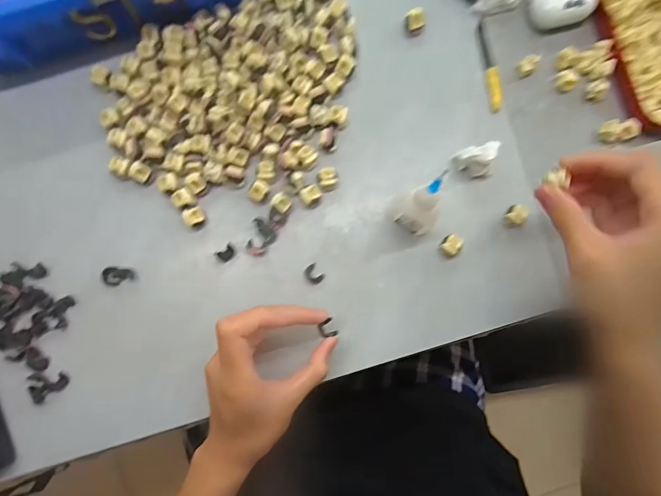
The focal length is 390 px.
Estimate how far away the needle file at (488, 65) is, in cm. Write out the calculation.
Edges: (481, 18), (498, 111)
True span ≈ 8.1 cm
Apparent span = √((498 - 481)² + (111 - 18)²) = 95 px
Distance = focal length · true span / apparent span = 390 · 8.1 / 95 = 33.3 cm
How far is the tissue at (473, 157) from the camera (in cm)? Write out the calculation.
Edges: (451, 160), (500, 146)
True span ≈ 4.2 cm
Apparent span = √((500 - 451)² + (160 - 146)²) = 51 px
Distance = focal length · true span / apparent span = 390 · 4.2 / 51 = 32.1 cm
